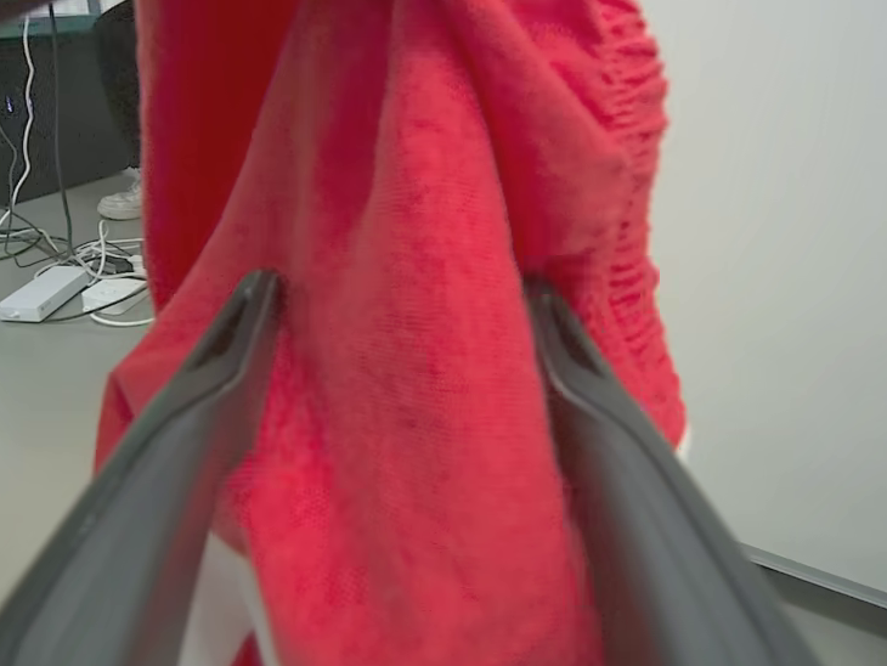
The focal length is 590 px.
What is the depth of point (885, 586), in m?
0.568
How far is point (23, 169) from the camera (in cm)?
163.1
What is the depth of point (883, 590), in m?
0.569
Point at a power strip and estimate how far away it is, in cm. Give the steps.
Position in the image: (52, 287)
Endpoints: (7, 320), (84, 268)
Apparent size = √((84 − 7)² + (320 − 268)²) = 93 px
Actual size ≈ 18.4 cm
Depth = focal length × actual size / apparent size = 590 × 18.4 / 93 = 116.7 cm
